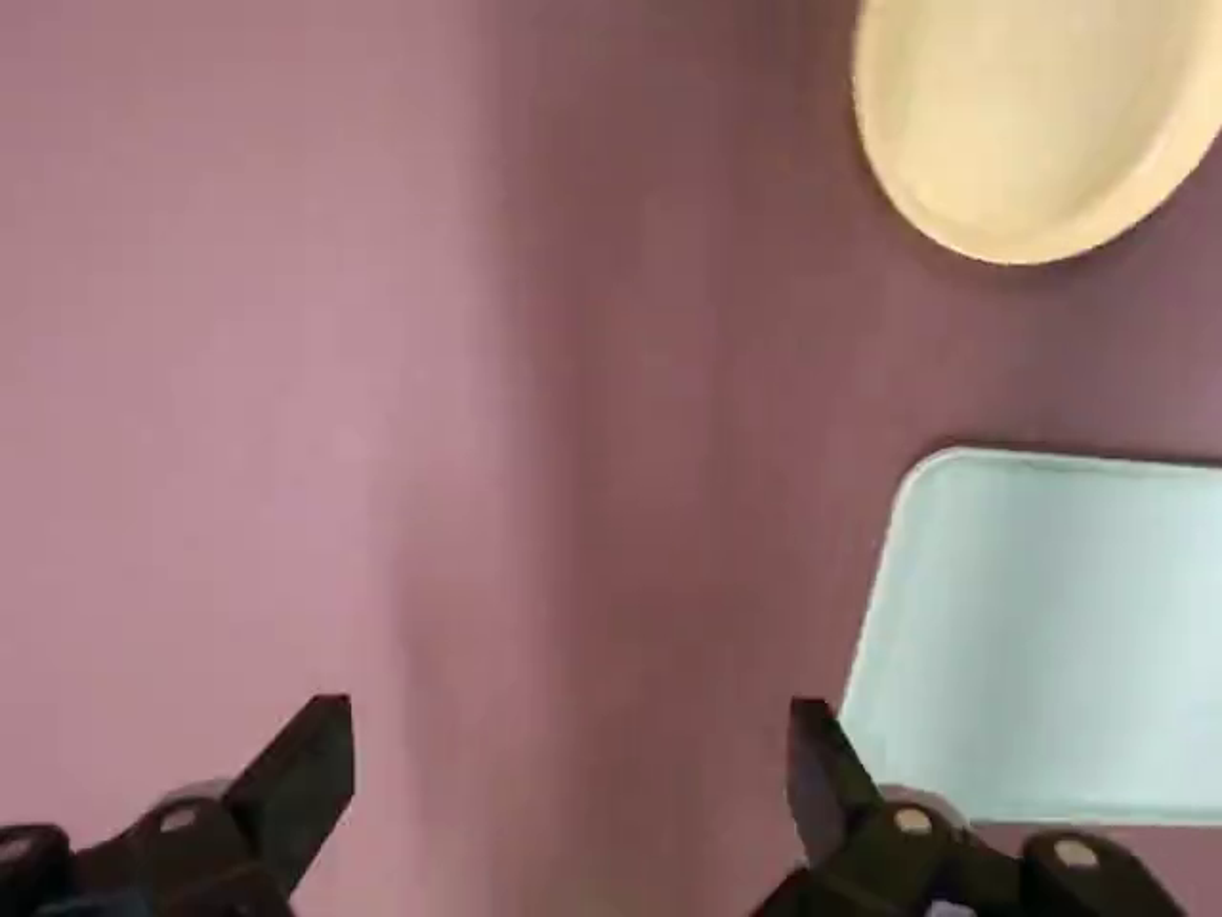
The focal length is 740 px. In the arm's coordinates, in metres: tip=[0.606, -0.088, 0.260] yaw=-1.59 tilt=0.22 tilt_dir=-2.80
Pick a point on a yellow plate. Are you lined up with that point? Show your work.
Yellow plate: at (1028, 125)
Spot straight below the gripper: (568, 406)
Error right in the image ≈ 0.229 m
Error up in the image ≈ 0.138 m
Image right, in the arm's axes = (cos(yaw), sin(yaw)) = (cos(-1.59), sin(-1.59)) = (-0.019, -1.000)
Image up, in the arm's axes = (-sin(yaw), cos(yaw)) = (1.000, -0.019)
Move = error right · image right + error up · image up = 0.229 · (-0.019, -1.000) + 0.138 · (1.000, -0.019) = (0.134, -0.232) m
Goal = tip + move = (0.606, -0.088) + (0.134, -0.232) = (0.740, -0.320) m
Length of the move = √(0.134² + (-0.232)²) = 0.268 m
Lined up (within 0.02 m)? 0.268 ≥ 0.02, so no
